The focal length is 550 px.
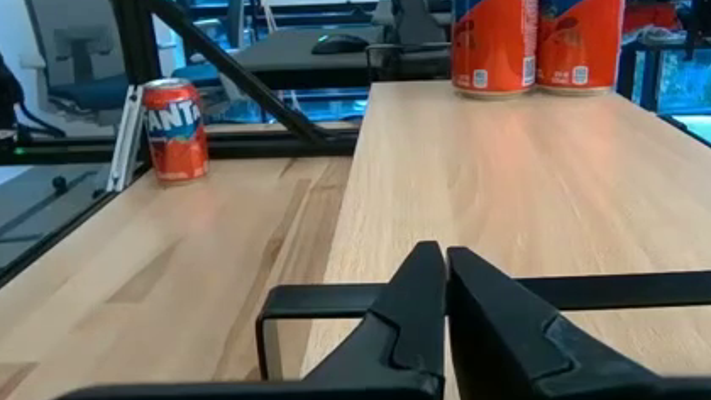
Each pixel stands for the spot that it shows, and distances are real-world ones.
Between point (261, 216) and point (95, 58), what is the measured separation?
2456 millimetres

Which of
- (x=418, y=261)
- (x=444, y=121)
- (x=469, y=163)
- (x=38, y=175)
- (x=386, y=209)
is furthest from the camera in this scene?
(x=38, y=175)

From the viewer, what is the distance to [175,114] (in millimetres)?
688

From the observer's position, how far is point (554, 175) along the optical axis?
0.259m

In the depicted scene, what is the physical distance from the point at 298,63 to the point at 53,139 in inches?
19.73

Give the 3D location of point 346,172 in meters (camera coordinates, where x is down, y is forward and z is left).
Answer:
(-0.037, 0.712, 0.010)

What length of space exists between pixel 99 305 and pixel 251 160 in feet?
1.162

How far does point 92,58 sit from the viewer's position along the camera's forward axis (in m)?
2.658

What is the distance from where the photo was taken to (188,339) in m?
0.408

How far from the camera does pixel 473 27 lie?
0.397 m

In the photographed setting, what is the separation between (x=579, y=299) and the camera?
0.160 meters

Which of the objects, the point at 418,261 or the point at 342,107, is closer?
the point at 418,261

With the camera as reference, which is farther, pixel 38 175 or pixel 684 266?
pixel 38 175

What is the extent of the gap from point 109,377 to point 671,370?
0.351 metres

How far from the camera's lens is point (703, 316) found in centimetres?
15.0

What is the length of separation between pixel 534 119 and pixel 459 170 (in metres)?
0.107

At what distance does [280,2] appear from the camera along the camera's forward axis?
3318 millimetres

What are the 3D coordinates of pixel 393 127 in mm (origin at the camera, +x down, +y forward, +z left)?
(-47, 350, -25)

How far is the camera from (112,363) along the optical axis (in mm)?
391

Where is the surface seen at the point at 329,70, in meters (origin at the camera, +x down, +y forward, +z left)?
(-0.277, 1.164, 0.053)

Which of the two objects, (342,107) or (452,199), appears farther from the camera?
(342,107)

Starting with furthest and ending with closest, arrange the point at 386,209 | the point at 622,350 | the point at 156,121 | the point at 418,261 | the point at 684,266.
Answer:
the point at 156,121
the point at 386,209
the point at 684,266
the point at 622,350
the point at 418,261

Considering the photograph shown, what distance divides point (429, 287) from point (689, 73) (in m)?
4.032
